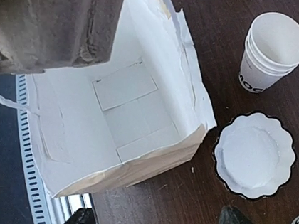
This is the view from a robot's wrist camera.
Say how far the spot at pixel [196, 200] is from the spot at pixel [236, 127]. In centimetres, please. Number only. 13.7
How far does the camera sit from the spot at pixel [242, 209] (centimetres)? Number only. 36.6
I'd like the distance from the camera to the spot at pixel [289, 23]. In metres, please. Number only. 0.295
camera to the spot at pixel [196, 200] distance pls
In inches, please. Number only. 15.0
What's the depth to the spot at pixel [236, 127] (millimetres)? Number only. 379
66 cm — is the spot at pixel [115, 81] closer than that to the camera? Yes
